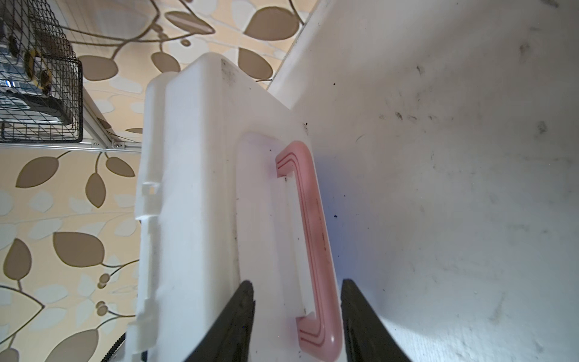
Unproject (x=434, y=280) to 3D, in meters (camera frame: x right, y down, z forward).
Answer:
(0.112, 0.079, 0.164)

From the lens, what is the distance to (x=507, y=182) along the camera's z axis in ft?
0.42

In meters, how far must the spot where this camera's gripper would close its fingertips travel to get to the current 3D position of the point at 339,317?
0.03

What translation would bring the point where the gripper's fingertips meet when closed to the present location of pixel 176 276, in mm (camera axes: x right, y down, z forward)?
(-61, -2, 10)

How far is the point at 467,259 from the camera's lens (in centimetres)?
14.5

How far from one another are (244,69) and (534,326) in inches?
21.32

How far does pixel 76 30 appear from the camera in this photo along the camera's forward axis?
0.35 meters

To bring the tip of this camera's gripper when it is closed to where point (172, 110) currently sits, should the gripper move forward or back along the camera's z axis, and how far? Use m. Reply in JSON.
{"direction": "forward", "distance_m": 0.037}

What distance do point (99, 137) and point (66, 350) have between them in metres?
0.61

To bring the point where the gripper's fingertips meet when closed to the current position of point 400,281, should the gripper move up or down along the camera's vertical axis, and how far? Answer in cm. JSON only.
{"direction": "down", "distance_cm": 4.1}

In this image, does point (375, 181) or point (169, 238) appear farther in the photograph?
point (375, 181)

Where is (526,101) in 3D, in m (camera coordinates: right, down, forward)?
(0.138, -0.042, 0.121)

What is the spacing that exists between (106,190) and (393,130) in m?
0.95

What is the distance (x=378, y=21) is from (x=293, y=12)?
0.672ft

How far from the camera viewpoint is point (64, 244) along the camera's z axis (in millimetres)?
653

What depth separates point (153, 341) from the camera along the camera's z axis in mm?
102

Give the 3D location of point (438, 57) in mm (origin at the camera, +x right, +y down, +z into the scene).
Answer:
(114, -90, 162)

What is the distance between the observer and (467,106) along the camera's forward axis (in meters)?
0.15

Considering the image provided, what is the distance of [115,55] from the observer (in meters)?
0.40

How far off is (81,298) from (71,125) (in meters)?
0.62

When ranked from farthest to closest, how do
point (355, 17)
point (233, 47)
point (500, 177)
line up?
point (233, 47), point (355, 17), point (500, 177)

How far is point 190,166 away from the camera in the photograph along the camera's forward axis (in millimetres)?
113

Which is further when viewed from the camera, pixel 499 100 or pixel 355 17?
pixel 355 17

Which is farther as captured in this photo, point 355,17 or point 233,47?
point 233,47

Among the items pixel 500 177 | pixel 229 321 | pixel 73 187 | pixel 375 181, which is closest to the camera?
pixel 229 321

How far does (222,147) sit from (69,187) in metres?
0.93

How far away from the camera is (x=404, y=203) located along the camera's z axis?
0.613 ft
